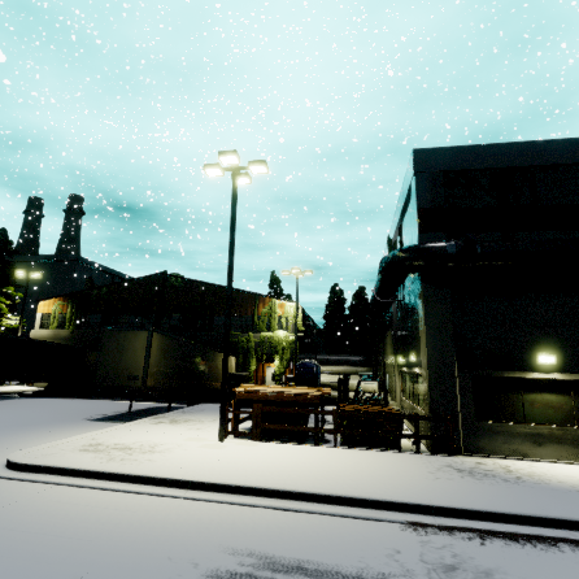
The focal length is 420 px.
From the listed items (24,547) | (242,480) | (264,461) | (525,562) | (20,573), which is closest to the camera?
(20,573)

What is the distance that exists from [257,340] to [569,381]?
22.3 meters

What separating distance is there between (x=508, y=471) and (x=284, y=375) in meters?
22.0

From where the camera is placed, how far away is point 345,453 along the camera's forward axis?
1306 centimetres

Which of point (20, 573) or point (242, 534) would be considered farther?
point (242, 534)

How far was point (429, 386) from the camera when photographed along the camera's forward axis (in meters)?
14.9

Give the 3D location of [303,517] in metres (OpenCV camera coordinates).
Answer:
(0.20, 4.29, 8.31)

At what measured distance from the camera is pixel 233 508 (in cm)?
856

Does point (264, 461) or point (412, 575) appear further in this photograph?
point (264, 461)

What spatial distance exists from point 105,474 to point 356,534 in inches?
225

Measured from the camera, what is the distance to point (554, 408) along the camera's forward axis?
14595 millimetres

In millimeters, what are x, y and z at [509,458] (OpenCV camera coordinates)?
(6888, 5288, 14228)

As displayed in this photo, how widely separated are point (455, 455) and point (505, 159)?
416 inches

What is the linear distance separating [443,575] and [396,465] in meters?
5.57

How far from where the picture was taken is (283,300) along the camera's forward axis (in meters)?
34.0

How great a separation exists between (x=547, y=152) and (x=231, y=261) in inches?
480

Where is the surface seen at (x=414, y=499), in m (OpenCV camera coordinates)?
(2.44, 4.13, 8.86)

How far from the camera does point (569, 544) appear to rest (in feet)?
25.8

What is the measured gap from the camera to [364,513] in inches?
336

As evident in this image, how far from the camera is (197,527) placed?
7.48 m

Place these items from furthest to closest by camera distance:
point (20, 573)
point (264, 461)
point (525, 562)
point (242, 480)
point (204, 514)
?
point (264, 461), point (242, 480), point (204, 514), point (525, 562), point (20, 573)

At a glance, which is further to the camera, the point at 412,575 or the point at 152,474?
the point at 152,474

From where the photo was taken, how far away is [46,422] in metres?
17.6
